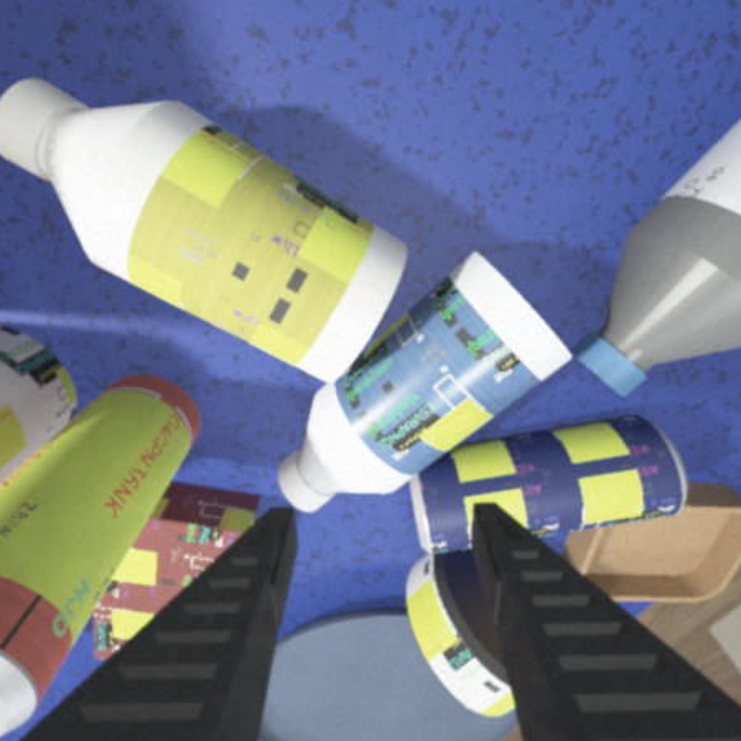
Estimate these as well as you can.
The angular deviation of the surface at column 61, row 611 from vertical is 0 deg.
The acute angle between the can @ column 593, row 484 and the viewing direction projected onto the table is 81 deg.
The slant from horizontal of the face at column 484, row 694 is 11 deg.
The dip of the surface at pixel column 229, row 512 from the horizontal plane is 90 deg.
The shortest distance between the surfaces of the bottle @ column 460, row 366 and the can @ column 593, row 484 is 0.6 cm.
